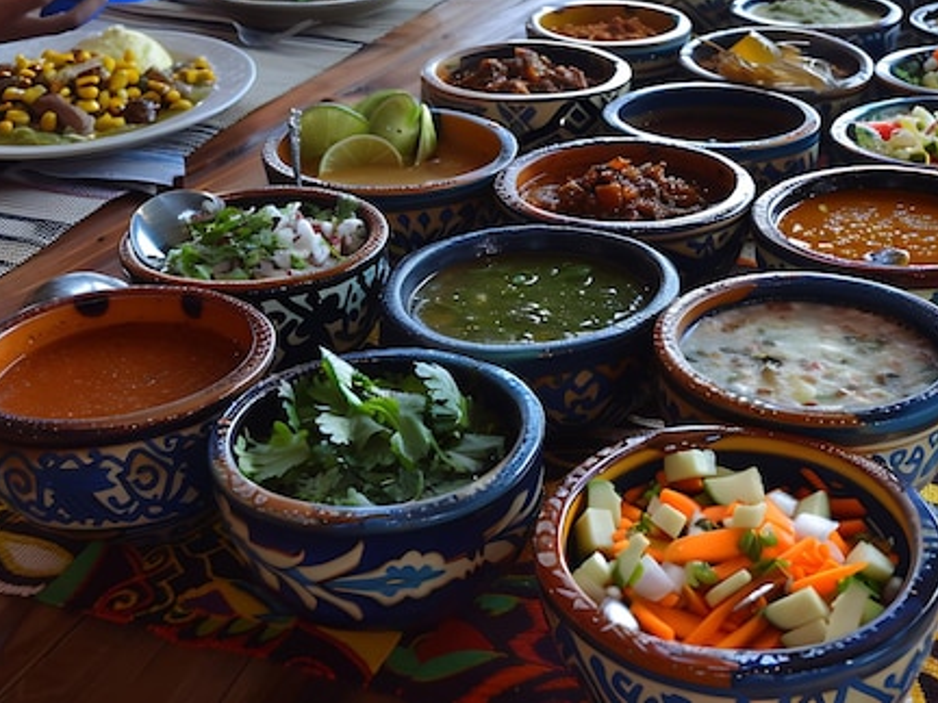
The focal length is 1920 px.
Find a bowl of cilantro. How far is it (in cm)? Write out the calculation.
Position in the image: (381, 482)
Opposite edges: (220, 508), (541, 456)
Span in the image = sqrt((541 - 220)^2 + (508 - 456)^2) = 325 px
Actual span ≈ 13.2 cm
Depth = focal length * actual span / span in the image = 1920 * 13.2 / 325 = 78.0 cm
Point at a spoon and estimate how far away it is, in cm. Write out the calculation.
Position in the image: (166, 222)
Opposite edges: (135, 250), (209, 192)
Span in the image = sqrt((209 - 135)^2 + (250 - 192)^2) = 94 px
Actual span ≈ 4.7 cm
Depth = focal length * actual span / span in the image = 1920 * 4.7 / 94 = 96.0 cm
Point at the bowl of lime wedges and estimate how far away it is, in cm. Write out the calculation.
Position in the image: (398, 161)
Opposite edges: (270, 137), (491, 181)
Span in the image = sqrt((491 - 270)^2 + (181 - 137)^2) = 225 px
Actual span ≈ 12.8 cm
Depth = focal length * actual span / span in the image = 1920 * 12.8 / 225 = 109.2 cm
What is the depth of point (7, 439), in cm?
78.6
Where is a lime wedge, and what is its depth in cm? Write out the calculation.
Position in the image: (357, 157)
Opposite edges: (320, 165), (398, 150)
Span in the image = sqrt((398 - 320)^2 + (165 - 150)^2) = 79 px
Actual span ≈ 4.5 cm
Depth = focal length * actual span / span in the image = 1920 * 4.5 / 79 = 109.4 cm
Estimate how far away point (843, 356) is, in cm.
87.2
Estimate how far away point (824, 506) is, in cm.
77.9
